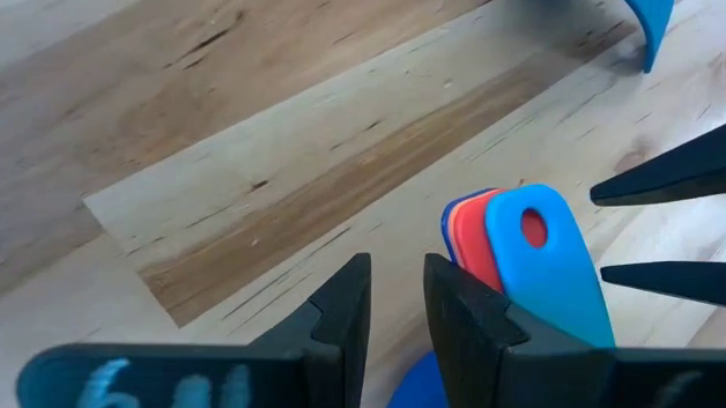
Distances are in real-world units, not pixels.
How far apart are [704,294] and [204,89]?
0.13 metres

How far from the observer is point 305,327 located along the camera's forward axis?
0.06 meters

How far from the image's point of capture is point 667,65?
0.21 m

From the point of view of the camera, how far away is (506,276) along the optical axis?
89 millimetres

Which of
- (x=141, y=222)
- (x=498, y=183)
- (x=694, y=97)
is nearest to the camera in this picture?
(x=141, y=222)

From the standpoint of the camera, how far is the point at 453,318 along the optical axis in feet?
0.26

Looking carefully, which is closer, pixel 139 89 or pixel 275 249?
pixel 139 89

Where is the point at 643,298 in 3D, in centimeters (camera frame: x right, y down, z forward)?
(17.5, 5.9, 22.8)

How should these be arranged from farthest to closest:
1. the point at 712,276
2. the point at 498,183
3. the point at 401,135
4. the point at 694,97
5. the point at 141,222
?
1. the point at 694,97
2. the point at 498,183
3. the point at 401,135
4. the point at 141,222
5. the point at 712,276

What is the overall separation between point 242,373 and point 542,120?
17.0 centimetres

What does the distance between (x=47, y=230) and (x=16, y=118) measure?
2.7cm

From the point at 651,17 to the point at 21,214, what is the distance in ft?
0.78

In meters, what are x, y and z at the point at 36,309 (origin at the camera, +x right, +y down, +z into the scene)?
(-0.082, 0.027, 0.094)

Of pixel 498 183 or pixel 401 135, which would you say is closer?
pixel 401 135

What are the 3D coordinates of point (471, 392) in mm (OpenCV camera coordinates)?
(21, 36, 70)

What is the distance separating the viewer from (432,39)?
0.449 ft

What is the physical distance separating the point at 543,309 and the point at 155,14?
12.4 cm

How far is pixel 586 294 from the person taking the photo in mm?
96

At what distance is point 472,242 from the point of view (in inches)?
3.67

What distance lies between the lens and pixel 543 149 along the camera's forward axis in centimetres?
17.1

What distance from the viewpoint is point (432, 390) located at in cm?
14.7

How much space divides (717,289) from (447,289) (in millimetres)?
60

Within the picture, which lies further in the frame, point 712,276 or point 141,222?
point 141,222
